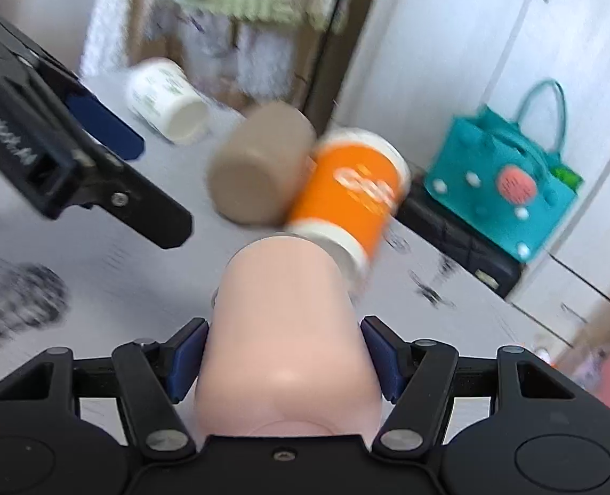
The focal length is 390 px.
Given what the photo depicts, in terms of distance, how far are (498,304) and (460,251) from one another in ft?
1.52

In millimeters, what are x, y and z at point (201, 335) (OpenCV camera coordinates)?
(-32, 28, 120)

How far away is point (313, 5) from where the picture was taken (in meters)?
0.85

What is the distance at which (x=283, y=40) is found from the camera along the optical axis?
0.99 meters

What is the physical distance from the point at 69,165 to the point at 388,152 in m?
0.28

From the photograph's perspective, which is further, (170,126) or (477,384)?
(170,126)

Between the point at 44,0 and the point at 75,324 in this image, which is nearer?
the point at 75,324

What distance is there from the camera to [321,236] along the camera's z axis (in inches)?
10.15

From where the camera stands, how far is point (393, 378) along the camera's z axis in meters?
0.10

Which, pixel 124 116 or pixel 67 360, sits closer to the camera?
pixel 67 360

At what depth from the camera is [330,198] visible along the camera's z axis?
28.3 centimetres

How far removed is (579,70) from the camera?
0.67 m

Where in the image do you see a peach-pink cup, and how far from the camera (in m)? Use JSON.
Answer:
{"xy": [286, 323], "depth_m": 0.114}

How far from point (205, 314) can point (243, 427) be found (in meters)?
0.16

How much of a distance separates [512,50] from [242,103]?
774 mm

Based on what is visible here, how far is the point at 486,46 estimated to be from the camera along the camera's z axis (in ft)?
2.49

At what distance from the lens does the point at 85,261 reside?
24.4 cm

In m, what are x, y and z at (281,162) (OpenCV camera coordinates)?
(-0.017, -0.063, 0.289)
